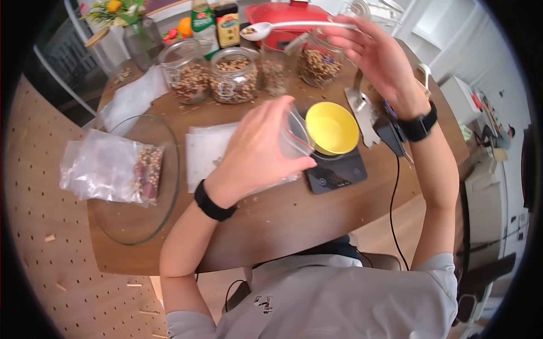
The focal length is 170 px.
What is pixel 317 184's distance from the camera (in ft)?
1.14

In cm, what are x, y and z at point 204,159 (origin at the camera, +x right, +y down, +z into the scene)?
(-14.2, -2.1, 35.2)

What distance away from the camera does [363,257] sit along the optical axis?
0.52 meters

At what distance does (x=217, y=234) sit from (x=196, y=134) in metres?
0.22

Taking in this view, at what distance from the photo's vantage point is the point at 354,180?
0.35 metres

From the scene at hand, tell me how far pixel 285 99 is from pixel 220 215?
0.18m

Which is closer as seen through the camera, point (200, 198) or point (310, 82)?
point (200, 198)

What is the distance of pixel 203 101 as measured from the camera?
0.40m

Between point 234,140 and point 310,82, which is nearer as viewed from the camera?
point 234,140

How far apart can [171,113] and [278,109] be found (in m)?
0.33

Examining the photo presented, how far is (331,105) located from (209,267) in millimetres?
433

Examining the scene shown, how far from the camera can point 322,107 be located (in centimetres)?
34.0

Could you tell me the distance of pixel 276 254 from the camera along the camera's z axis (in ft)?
1.09

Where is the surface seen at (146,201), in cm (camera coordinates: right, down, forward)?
(-26.3, 6.9, 29.4)

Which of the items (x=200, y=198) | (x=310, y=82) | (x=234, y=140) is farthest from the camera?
(x=310, y=82)

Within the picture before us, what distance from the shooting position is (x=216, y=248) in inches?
12.80

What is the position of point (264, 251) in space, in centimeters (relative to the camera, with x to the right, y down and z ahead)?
(-1.4, 17.0, 33.0)

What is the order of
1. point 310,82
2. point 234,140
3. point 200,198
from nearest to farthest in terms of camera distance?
point 200,198 → point 234,140 → point 310,82

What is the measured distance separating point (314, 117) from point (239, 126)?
0.18m

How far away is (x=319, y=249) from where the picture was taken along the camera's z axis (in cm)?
43.9

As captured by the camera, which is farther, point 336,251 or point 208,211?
point 336,251

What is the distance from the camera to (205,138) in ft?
1.20

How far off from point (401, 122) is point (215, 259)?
419 mm
